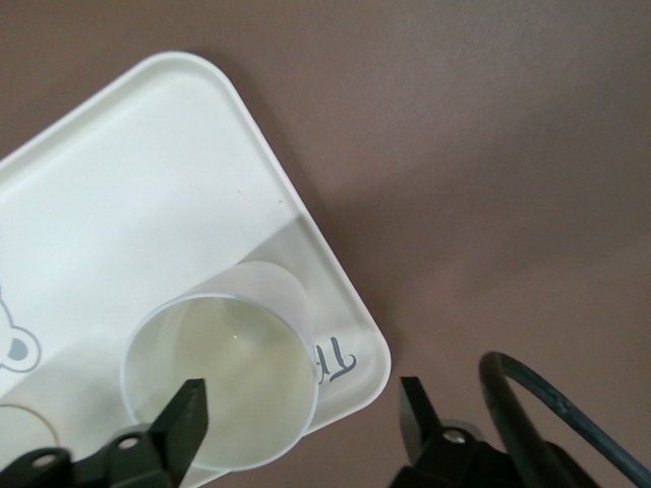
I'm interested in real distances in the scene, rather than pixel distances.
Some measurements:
Distance of the spot at x=488, y=270 relative to the spot at x=418, y=154? -> 0.077 m
the depth at the spot at x=117, y=268? -> 0.227 m
Roughly how far is the spot at x=128, y=192 from the spot at x=367, y=119 in the actual scene? -> 0.136 m
Between the spot at x=576, y=214 and the spot at x=117, y=268, how far is it? -> 0.260 m
How far away does the spot at x=576, y=214 sit from the point where this was shot? -> 0.213 m
In this image, which is closer: the spot at x=499, y=458 or the spot at x=128, y=192? -> the spot at x=499, y=458
Let me know the depth of the spot at x=418, y=154. -> 0.210 m
